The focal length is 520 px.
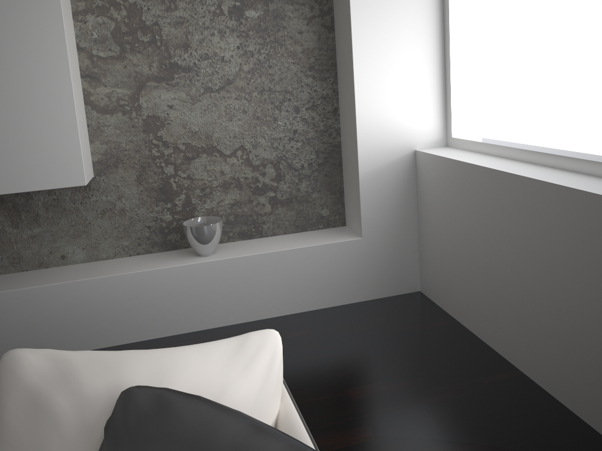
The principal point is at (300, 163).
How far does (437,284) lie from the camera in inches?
115

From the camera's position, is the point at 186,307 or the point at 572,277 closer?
the point at 572,277

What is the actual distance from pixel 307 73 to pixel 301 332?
1.47 m

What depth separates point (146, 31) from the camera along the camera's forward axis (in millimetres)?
2824

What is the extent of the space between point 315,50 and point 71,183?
153 centimetres

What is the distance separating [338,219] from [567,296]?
1536 millimetres

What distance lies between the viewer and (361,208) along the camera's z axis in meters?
2.98

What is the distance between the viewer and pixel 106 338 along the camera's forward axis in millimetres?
2719

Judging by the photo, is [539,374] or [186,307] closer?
[539,374]

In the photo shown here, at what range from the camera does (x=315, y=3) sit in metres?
3.04

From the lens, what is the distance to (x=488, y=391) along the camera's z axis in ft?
6.99

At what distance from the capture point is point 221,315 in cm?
286

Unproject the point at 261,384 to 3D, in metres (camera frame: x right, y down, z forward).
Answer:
(-0.08, 0.44, 1.03)

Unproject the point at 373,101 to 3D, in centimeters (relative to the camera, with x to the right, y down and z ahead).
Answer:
(41, -35, 291)

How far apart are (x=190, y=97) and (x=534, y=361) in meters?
2.14

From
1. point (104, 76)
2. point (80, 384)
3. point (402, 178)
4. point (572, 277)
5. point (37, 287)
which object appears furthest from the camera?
point (402, 178)

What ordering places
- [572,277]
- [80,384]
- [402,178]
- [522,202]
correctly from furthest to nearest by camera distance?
[402,178] > [522,202] > [572,277] > [80,384]

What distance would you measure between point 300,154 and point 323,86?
43cm

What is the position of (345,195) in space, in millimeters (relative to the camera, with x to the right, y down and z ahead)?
(279, 198, 3214)

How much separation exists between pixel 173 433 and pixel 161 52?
2360mm

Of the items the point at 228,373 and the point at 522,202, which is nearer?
the point at 228,373

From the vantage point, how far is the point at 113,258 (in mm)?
2946

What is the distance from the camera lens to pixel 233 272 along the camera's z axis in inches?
112
